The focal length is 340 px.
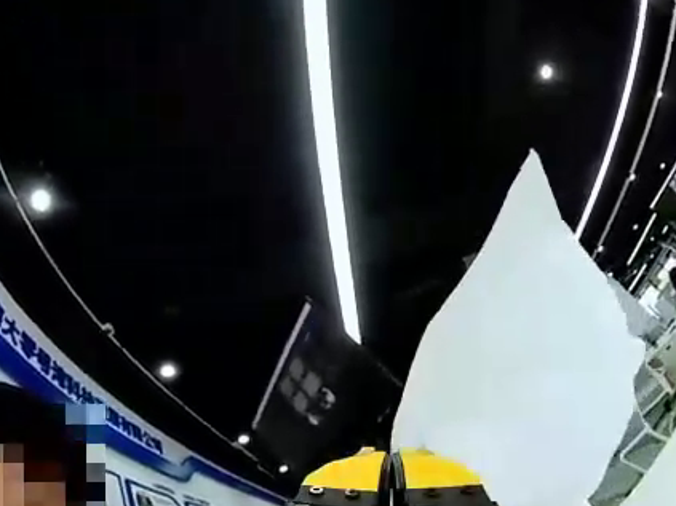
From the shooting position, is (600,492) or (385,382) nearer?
(385,382)

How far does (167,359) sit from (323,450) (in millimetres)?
2390

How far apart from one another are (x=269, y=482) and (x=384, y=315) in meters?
3.606

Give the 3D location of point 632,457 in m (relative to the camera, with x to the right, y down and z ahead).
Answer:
(1.758, 1.197, 1.152)

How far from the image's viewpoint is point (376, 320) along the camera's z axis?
3.366 m

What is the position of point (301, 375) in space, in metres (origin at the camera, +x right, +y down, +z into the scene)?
(-0.111, 0.342, 0.903)

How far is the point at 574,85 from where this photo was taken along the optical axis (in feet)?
7.654

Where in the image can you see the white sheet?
(526, 377)

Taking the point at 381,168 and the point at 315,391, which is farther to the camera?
the point at 381,168

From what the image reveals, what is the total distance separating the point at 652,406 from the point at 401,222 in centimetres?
293.1

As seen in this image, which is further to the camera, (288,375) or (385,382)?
(288,375)

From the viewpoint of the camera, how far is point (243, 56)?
1.626 m

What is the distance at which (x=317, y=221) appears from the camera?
2.492m

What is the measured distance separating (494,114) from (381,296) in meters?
1.957

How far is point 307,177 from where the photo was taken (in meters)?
2.259

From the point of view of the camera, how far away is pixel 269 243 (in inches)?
97.07

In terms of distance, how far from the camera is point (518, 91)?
2272mm

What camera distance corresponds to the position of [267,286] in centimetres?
268.5
